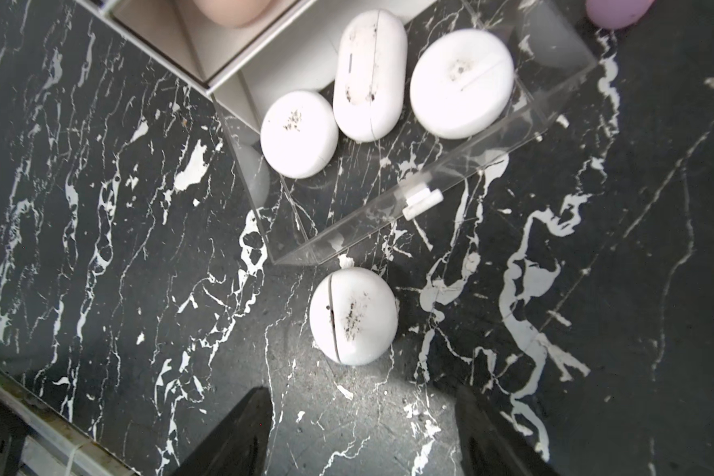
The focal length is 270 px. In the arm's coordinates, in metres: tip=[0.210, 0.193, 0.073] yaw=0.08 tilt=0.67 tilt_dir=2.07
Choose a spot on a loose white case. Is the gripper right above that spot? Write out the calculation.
Loose white case: at (352, 321)
Where the gripper would land: (398, 356)
Gap right in the image ≈ -0.019 m
Gap up in the image ≈ 0.020 m
Image right, in the arm's axes = (cos(yaw), sin(yaw)) = (cos(0.08), sin(0.08)) = (0.997, 0.080)
Image up, in the arm's axes = (-sin(yaw), cos(yaw)) = (-0.080, 0.997)
Move = gap right × image right + gap up × image up = -0.019 × (0.997, 0.080) + 0.020 × (-0.080, 0.997) = (-0.021, 0.018) m
New position = tip + move = (0.210, 0.193) + (-0.021, 0.018) = (0.189, 0.211) m
Length of the move = √((-0.021)² + 0.018²) = 0.028 m
Lined up (within 0.02 m)? 0.028 ≥ 0.02, so no
